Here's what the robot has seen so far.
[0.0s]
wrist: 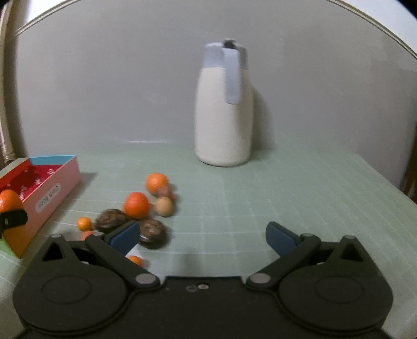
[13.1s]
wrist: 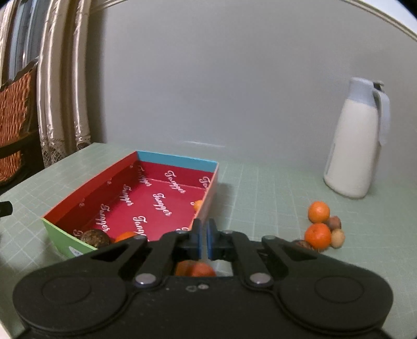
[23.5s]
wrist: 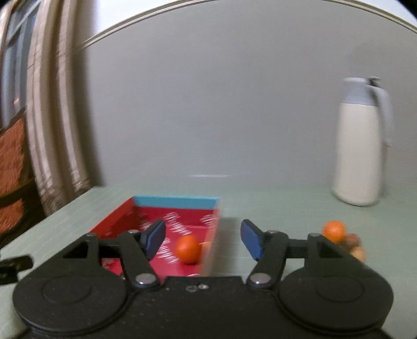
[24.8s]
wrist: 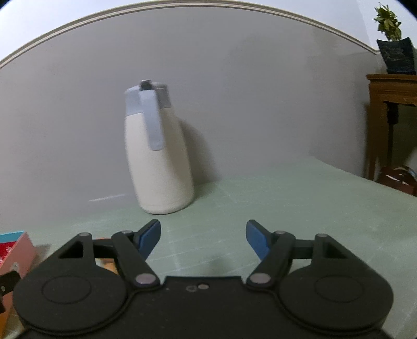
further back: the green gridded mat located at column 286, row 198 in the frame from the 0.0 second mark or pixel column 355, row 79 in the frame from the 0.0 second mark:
Pixel column 355, row 79 in the frame from the 0.0 second mark
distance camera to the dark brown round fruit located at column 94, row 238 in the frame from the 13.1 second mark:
0.186 m
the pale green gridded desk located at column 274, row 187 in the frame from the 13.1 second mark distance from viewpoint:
0.376 m
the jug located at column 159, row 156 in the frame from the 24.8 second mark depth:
0.346 m
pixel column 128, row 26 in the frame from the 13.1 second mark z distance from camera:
0.436 m
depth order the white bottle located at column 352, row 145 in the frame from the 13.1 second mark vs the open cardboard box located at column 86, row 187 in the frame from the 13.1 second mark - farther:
The white bottle
